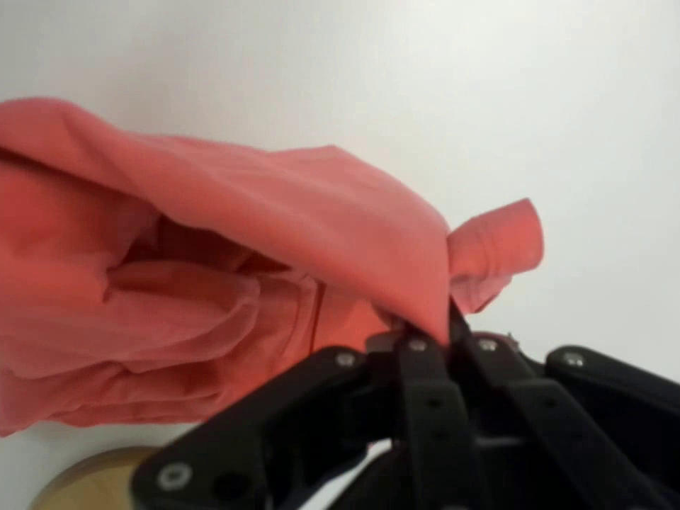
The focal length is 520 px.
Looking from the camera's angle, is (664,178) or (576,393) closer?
(576,393)

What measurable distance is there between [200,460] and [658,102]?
367mm

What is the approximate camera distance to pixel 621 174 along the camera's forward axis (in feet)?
1.155

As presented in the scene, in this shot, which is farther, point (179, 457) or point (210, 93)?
point (210, 93)

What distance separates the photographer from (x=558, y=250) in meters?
0.359

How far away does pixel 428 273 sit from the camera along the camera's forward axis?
0.138m

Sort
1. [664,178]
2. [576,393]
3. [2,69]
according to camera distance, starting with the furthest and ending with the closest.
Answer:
1. [664,178]
2. [2,69]
3. [576,393]

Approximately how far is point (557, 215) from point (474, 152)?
0.074 m

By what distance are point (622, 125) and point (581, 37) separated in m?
0.063

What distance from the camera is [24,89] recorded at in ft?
0.941

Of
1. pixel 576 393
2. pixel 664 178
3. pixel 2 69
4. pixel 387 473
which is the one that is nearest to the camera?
pixel 387 473

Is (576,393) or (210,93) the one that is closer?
(576,393)

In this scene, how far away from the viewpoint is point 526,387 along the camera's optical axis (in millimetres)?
104

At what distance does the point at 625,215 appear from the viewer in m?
0.360

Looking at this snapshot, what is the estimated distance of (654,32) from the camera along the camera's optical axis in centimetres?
33.0

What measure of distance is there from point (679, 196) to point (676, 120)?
5.2 centimetres

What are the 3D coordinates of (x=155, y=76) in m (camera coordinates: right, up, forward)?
(-0.106, 0.102, 0.295)

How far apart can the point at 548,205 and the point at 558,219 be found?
0.013 m

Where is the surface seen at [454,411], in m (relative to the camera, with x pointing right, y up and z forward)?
(0.021, -0.029, 0.096)

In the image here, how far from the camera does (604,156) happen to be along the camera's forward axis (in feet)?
1.138

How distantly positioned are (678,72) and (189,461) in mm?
379

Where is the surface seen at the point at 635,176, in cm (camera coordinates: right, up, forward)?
(19.7, 5.3, 35.4)

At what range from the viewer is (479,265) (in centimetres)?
15.1
